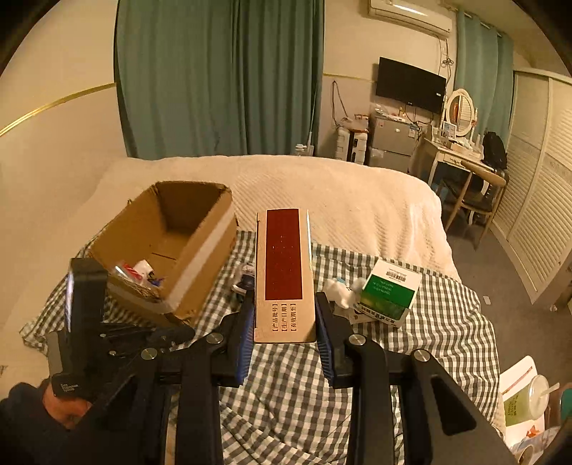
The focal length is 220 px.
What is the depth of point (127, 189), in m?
0.639
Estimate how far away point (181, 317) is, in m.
0.296
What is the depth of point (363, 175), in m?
0.625
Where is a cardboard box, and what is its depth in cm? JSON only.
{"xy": [285, 277], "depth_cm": 10.6}
